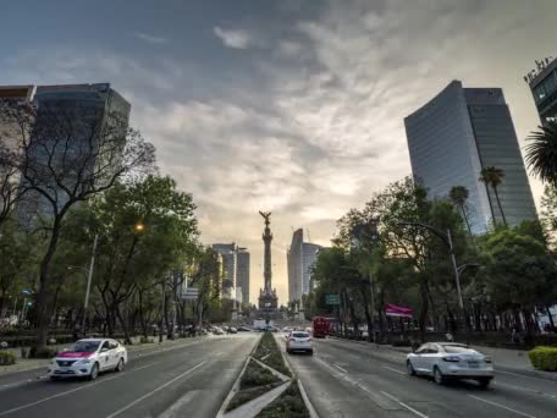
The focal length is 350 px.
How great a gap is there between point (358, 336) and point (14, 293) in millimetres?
46559

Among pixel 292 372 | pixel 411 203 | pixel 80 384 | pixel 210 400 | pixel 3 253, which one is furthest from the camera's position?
pixel 411 203

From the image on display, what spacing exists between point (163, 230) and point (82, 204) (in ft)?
28.9

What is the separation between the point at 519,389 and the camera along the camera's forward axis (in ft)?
45.6

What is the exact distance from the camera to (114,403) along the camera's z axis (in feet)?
32.6

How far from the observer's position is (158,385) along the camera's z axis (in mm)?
13258

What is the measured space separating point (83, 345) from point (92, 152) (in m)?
13.9

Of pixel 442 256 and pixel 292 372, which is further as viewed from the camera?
pixel 442 256

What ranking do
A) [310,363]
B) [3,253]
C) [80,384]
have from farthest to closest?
[3,253] → [310,363] → [80,384]

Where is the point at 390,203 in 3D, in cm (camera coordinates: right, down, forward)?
(1317, -65, 4335)

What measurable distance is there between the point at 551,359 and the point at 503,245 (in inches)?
810

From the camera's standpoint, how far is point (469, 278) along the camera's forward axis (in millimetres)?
42743

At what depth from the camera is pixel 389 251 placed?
42628 millimetres

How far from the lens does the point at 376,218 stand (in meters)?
44.0

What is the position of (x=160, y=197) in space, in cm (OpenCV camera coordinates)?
(-1197, -117, 3502)

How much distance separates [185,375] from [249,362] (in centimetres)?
329

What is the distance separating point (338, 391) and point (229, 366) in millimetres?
9537

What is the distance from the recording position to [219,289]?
256 feet

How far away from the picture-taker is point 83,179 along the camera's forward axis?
80.6 ft

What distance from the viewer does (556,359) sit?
17822 millimetres

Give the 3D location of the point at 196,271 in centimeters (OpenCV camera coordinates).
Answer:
(-1530, 1160, 6432)

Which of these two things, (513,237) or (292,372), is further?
(513,237)

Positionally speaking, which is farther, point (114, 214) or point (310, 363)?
point (114, 214)
